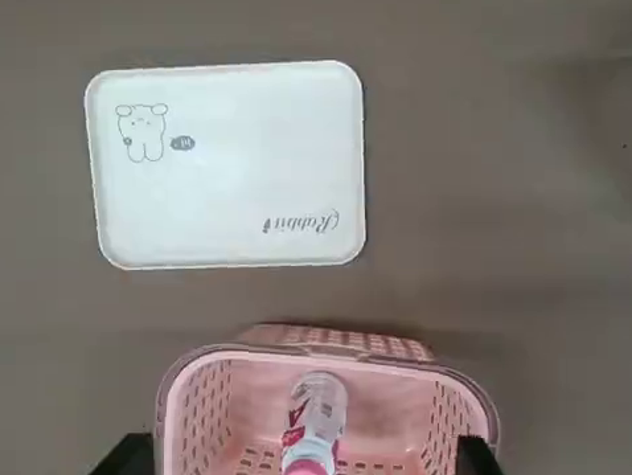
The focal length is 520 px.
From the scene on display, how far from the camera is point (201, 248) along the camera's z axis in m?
0.604

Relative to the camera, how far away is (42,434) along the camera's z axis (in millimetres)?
643

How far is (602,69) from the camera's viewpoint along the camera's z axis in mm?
552

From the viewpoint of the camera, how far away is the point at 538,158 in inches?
22.27

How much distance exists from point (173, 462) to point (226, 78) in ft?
1.314

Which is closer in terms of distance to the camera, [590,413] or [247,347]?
[247,347]

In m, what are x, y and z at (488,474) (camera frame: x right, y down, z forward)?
(0.039, 0.053, 0.110)

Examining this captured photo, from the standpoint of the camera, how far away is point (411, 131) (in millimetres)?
574

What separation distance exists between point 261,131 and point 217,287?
187 millimetres

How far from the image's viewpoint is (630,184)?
0.560 m

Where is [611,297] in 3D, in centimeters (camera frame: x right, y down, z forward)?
(34.1, 6.9, 57.2)

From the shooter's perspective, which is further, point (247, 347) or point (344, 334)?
point (344, 334)

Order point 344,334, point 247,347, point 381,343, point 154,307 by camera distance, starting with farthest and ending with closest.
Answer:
point 154,307 > point 344,334 > point 381,343 > point 247,347

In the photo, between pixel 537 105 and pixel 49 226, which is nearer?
pixel 537 105

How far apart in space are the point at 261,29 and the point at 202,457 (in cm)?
46.2

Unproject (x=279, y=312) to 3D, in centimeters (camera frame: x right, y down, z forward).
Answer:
(-4.3, 9.0, 60.5)

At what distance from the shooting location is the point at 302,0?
1.875ft

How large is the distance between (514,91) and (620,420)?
0.405 m

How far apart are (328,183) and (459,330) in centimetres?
22.8

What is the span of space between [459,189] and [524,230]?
88 millimetres

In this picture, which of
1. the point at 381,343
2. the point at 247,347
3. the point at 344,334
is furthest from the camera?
the point at 344,334

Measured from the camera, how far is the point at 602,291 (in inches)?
22.54

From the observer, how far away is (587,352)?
0.580 metres
